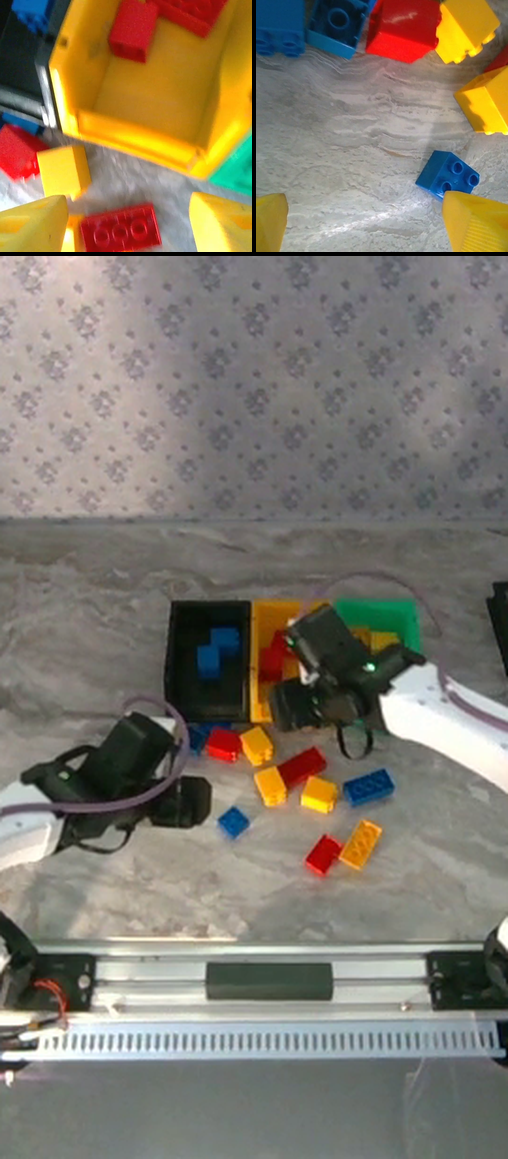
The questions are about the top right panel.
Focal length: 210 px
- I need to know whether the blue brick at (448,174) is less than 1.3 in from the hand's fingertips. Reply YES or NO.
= NO
